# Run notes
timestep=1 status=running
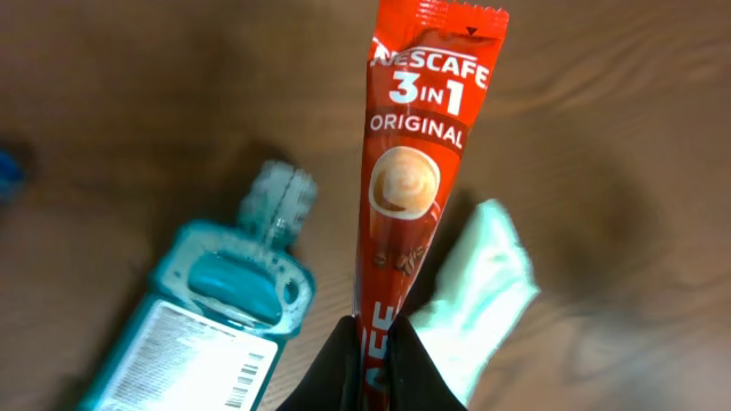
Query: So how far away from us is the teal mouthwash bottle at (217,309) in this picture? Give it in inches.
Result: From the viewpoint of this photo, the teal mouthwash bottle at (217,309) is 7.0 inches away.
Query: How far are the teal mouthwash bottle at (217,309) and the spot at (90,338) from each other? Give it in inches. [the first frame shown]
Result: Going straight from the teal mouthwash bottle at (217,309) to the spot at (90,338) covers 2.3 inches.
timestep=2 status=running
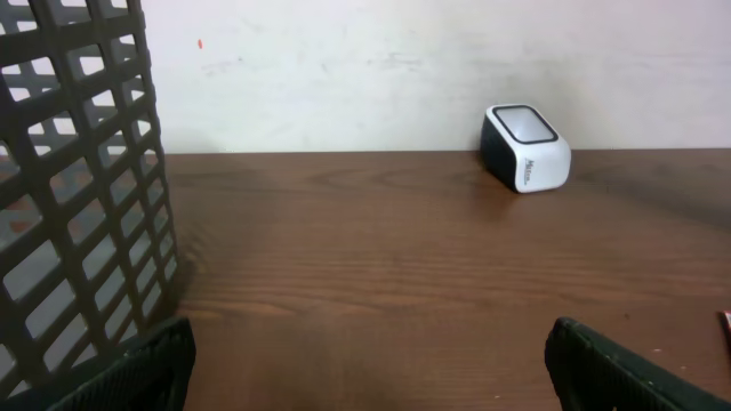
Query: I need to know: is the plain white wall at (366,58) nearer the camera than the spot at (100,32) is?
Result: no
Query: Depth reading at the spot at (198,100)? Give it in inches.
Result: The estimated depth of the spot at (198,100) from the camera is 22.6 inches.
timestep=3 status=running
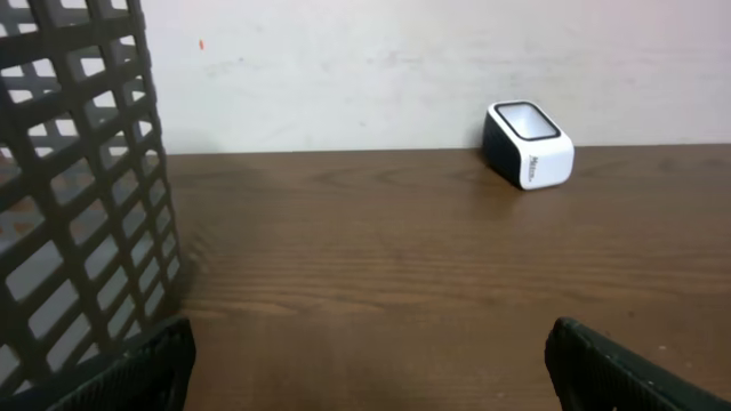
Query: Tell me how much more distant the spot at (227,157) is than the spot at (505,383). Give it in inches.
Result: Behind the spot at (505,383), at a greater camera distance, sits the spot at (227,157), by 13.4 inches.
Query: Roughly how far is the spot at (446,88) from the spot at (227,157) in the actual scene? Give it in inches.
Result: In the real scene, the spot at (446,88) and the spot at (227,157) are separated by 14.6 inches, point to point.
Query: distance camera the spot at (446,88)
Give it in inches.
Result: The range from the camera to the spot at (446,88) is 23.1 inches.
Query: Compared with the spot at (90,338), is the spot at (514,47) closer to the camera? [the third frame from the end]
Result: no
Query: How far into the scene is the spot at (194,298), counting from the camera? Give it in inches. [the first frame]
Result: The spot at (194,298) lies at roughly 6.9 inches from the camera.
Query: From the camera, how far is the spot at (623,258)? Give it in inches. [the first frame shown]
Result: The range from the camera to the spot at (623,258) is 13.4 inches.
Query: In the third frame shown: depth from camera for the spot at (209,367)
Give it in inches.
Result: The camera sees the spot at (209,367) at a depth of 11.0 inches.
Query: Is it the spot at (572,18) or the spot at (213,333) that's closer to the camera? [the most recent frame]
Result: Between the spot at (213,333) and the spot at (572,18), the nearer to the camera turns out to be the spot at (213,333).
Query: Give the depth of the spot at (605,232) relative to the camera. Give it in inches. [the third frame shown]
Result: Measured from the camera, the spot at (605,232) is 16.6 inches away.
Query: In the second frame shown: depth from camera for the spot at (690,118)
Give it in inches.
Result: Looking through the camera, the spot at (690,118) is about 25.3 inches away.
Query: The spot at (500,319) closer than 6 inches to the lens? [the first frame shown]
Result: no
